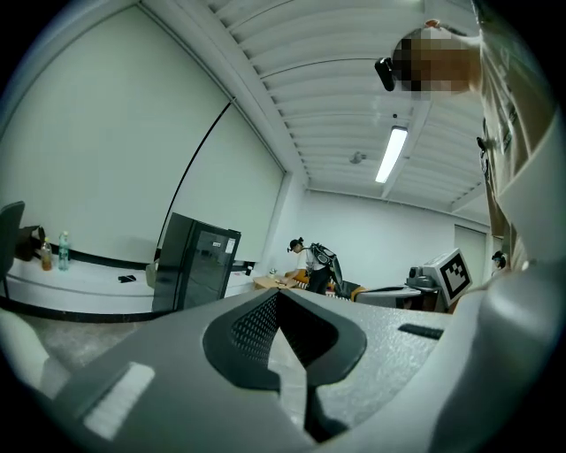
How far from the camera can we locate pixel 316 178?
3269 millimetres

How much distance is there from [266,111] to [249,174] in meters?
0.948

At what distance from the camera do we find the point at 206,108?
3.492ft

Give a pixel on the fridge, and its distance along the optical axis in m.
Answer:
(196, 271), 0.677 m

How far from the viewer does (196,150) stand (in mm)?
1164

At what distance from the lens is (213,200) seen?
4.869 feet

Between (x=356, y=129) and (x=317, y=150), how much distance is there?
865 millimetres

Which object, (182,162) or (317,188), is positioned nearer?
(182,162)

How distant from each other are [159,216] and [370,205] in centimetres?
377.4

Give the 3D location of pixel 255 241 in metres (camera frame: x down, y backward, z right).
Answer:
(0.328, -2.308, -0.435)

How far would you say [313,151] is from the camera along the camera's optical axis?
7.785 feet

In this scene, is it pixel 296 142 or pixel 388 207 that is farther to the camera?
pixel 388 207

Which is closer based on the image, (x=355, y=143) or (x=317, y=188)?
(x=355, y=143)

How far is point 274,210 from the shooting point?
263.2 centimetres

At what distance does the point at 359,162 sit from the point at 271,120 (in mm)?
1434

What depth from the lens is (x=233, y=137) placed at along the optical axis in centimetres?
151.2

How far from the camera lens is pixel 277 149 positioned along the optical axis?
7.105 feet

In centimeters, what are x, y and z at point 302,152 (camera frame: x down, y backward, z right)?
(-143.0, -249.2, 46.4)
